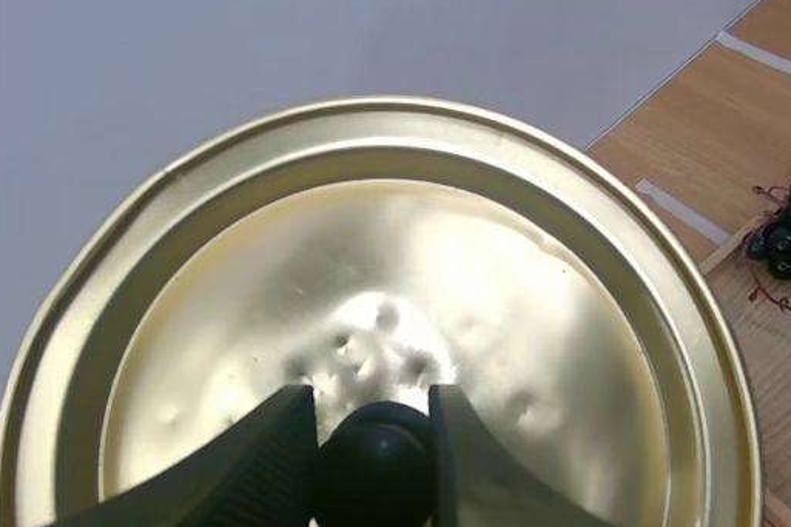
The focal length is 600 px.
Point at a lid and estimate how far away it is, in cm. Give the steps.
Location: (358, 248)
Edge pixels: (47, 300), (745, 381)
Size in the image = sqrt((745 - 47)^2 + (381 - 300)^2) = 703 px
Physical size ≈ 16.0 cm
Distance from the camera = focal length * physical size / size in the image = 600 * 16.0 / 703 = 13.7 cm
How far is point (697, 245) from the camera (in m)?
0.441
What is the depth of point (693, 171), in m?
0.474
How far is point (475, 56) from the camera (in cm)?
37.9
